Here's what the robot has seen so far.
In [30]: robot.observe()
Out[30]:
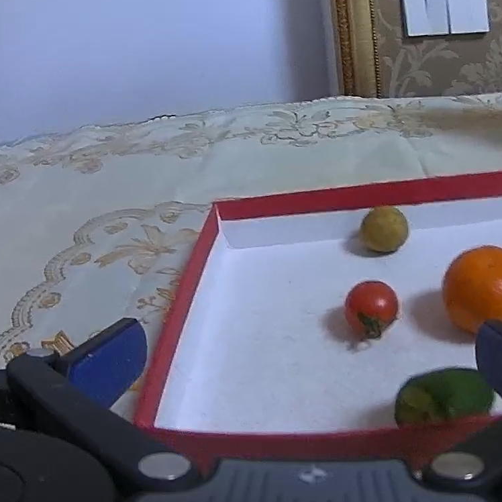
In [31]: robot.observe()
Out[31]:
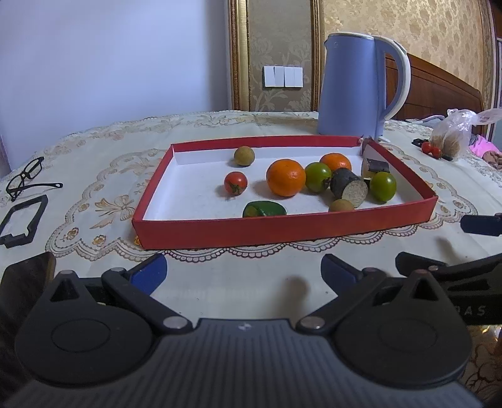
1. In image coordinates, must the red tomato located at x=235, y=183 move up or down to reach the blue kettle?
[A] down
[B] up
[B]
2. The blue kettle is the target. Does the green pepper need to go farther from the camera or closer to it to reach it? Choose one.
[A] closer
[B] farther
[B]
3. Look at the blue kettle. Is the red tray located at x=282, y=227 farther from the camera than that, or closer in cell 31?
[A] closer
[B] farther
[A]
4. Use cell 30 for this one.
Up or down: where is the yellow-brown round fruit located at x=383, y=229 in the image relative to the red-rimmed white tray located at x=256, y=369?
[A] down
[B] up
[B]
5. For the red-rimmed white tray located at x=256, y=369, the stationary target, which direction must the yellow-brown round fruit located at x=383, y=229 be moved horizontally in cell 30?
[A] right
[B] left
[B]
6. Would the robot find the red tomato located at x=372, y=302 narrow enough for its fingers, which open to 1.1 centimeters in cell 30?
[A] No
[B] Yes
[A]
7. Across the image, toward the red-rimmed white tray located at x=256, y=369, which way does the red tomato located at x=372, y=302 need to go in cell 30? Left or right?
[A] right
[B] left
[B]
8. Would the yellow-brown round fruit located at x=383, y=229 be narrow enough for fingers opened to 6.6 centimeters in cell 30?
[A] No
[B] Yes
[B]
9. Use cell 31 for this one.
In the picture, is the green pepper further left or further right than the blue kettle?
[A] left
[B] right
[A]
